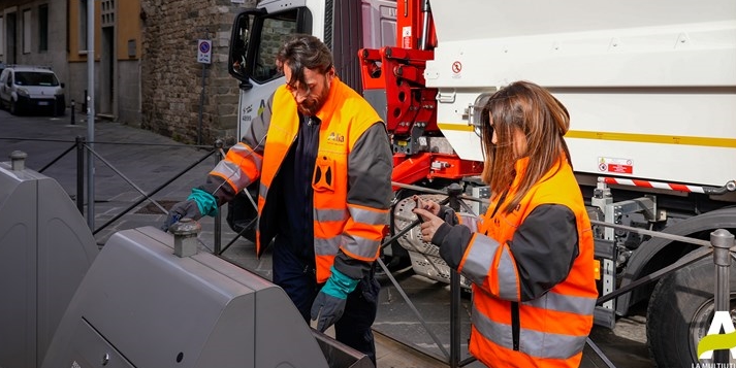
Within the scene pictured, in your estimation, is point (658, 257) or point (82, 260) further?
point (658, 257)

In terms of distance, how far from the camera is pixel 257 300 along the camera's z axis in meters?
1.61

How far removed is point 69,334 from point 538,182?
1414mm

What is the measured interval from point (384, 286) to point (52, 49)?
898 inches

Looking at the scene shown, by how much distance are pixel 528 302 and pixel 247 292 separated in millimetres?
862

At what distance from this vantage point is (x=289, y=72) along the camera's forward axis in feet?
8.60

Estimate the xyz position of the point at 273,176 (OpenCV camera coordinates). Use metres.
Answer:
(-0.38, -0.03, 2.79)

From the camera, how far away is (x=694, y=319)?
10.7 ft

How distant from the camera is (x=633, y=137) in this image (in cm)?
368

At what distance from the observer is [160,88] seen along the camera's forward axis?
646 inches

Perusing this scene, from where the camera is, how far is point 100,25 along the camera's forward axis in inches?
775

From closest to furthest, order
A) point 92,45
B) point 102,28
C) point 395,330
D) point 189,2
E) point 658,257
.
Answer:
point 658,257
point 395,330
point 92,45
point 189,2
point 102,28

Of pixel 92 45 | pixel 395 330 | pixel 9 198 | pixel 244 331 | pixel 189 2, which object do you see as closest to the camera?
pixel 244 331

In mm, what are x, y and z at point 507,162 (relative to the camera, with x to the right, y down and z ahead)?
(421, -65, 2108)

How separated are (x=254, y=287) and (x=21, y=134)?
17.6m

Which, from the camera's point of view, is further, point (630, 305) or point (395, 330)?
point (395, 330)

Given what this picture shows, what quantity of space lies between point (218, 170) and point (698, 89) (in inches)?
90.3

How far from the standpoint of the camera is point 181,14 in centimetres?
1510

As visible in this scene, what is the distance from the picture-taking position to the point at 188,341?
1.57m

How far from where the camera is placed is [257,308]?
161 cm

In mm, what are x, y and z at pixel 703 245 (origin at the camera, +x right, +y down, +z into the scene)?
(1400, 258, 2915)

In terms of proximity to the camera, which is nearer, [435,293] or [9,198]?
[9,198]

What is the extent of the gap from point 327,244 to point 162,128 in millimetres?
14509
